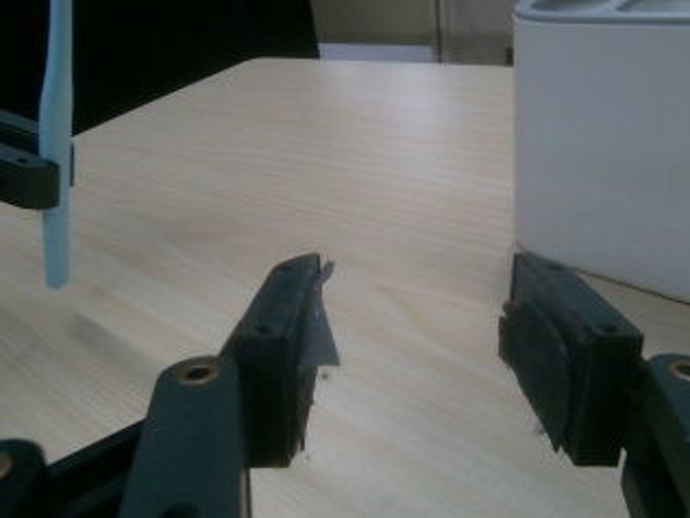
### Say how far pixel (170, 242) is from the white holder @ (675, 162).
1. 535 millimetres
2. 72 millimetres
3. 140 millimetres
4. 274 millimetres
4

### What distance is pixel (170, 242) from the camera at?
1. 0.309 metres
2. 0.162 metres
1

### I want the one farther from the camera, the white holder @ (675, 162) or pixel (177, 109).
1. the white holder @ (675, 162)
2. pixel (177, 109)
2

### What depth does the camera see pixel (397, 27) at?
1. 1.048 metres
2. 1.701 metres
2

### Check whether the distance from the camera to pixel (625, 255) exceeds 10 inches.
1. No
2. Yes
1

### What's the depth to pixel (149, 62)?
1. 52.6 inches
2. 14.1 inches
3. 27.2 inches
1

